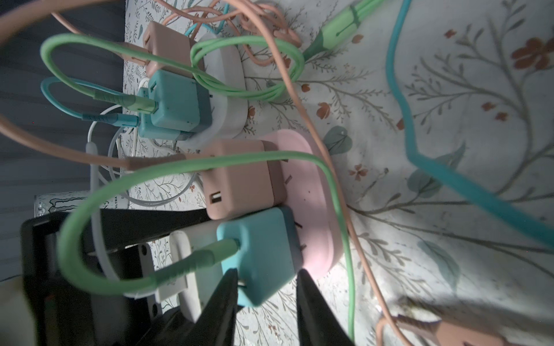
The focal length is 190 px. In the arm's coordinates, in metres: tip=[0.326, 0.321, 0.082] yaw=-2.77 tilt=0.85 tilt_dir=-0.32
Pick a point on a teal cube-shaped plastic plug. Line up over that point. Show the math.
Teal cube-shaped plastic plug: pixel (266, 261)
Going straight down, the gripper lands at: (267, 278)
Gap right in the image ~ -0.002 m
Gap up in the image ~ 0.006 m
Image right, in the arm's axes = (cos(yaw), sin(yaw)) = (cos(-2.77), sin(-2.77)) = (-0.932, -0.363)
Image up, in the arm's axes = (-sin(yaw), cos(yaw)) = (0.363, -0.932)
Move = gap right * image right + gap up * image up = -0.002 * (-0.932, -0.363) + 0.006 * (0.363, -0.932) = (0.004, -0.005) m
Target = tip + move = (0.326, 0.321) + (0.004, -0.005) = (0.330, 0.316) m
Distance to move = sqrt(0.004**2 + (-0.005)**2) = 0.006 m
Already lined up (within 0.02 m)? 0.006 < 0.02, so yes
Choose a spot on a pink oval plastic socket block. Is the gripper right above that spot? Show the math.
Pink oval plastic socket block: pixel (308, 195)
Going straight down, the gripper lands at: (267, 278)
Gap right in the image ~ 0.004 m
Gap up in the image ~ 0.035 m
Image right, in the arm's axes = (cos(yaw), sin(yaw)) = (cos(-2.77), sin(-2.77)) = (-0.932, -0.363)
Image up, in the arm's axes = (-sin(yaw), cos(yaw)) = (0.363, -0.932)
Move = gap right * image right + gap up * image up = 0.004 * (-0.932, -0.363) + 0.035 * (0.363, -0.932) = (0.009, -0.034) m
Target = tip + move = (0.326, 0.321) + (0.009, -0.034) = (0.335, 0.287) m
Distance to move = sqrt(0.009**2 + (-0.034)**2) = 0.035 m
Lined up (within 0.02 m)? 0.035 >= 0.02, so no
